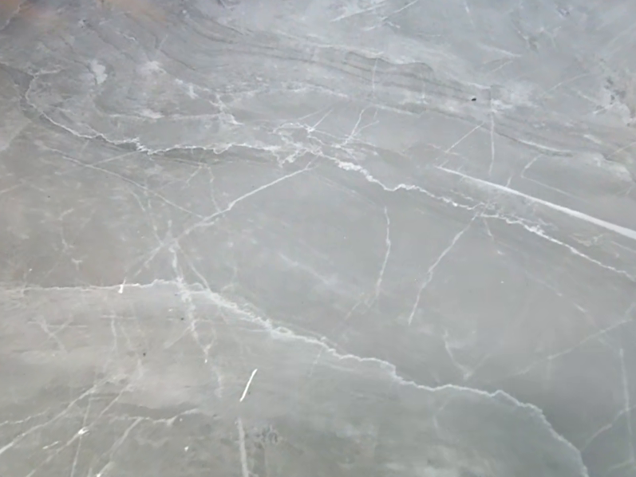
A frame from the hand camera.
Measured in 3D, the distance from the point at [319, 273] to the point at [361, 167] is 2.4 in.
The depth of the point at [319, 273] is 8.7 in.
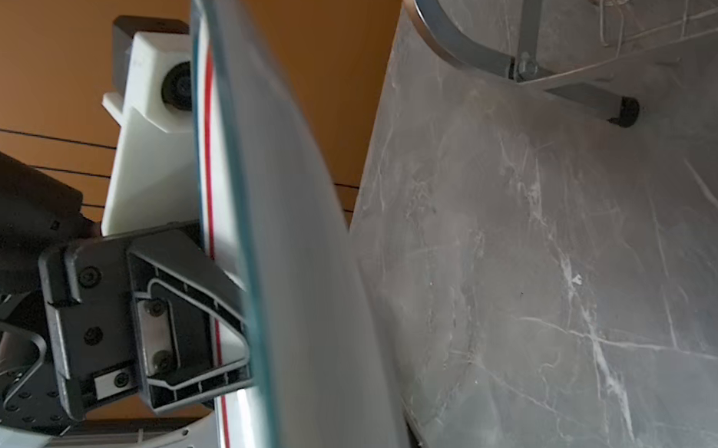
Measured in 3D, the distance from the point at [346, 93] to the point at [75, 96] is 12.6 in.
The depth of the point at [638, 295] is 10.6 in.
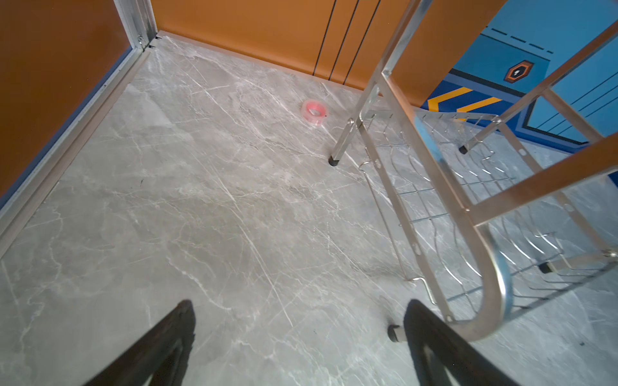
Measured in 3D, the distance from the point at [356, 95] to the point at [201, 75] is 11.7 in.
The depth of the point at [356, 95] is 18.0 in.
